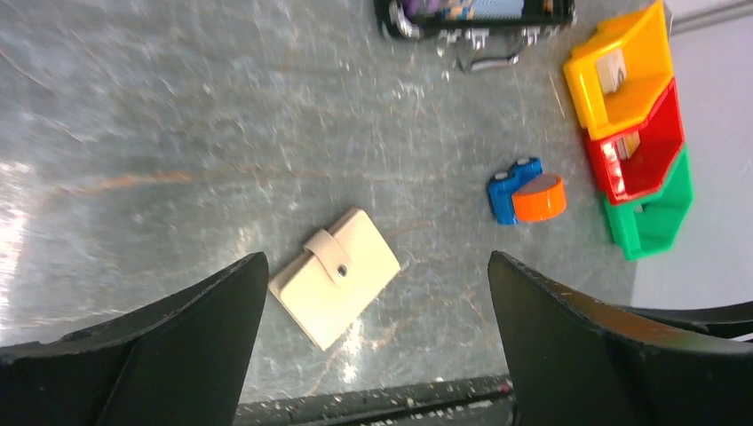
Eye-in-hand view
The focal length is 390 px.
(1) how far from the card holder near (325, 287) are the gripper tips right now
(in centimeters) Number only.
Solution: 17.5
